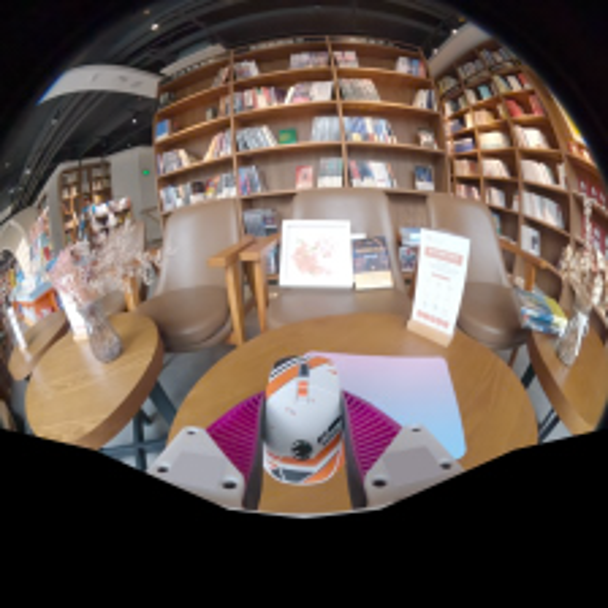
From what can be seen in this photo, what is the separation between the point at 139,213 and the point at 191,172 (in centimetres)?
456.3

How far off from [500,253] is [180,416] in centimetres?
140.8

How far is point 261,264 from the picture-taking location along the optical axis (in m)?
0.827

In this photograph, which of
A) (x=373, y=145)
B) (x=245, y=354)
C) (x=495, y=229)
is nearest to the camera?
(x=245, y=354)

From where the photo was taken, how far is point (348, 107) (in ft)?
4.454

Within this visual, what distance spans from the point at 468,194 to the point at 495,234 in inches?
96.89

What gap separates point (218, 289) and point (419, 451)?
1.046 meters

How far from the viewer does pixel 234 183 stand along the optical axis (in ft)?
5.682

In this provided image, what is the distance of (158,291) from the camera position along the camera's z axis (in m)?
1.070

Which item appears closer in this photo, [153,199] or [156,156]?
[156,156]

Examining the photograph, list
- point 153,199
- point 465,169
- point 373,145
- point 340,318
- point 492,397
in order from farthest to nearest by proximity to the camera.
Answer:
point 153,199 → point 465,169 → point 373,145 → point 340,318 → point 492,397

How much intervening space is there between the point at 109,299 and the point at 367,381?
1.392 meters

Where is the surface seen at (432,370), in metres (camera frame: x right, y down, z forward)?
(0.221, 0.116, 0.354)

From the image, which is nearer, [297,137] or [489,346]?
[489,346]

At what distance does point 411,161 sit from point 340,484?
2241 mm

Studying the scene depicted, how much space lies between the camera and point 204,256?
3.454 feet

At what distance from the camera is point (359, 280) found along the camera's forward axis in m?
0.907

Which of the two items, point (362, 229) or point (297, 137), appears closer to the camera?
point (362, 229)

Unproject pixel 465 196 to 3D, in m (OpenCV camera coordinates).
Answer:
(2.363, -1.559, 2.611)

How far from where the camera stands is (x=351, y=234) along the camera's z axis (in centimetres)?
97.6

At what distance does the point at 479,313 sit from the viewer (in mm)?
665

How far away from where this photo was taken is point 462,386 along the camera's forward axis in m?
0.309

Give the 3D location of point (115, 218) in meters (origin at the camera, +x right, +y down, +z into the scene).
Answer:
(-4.152, -1.858, 3.672)
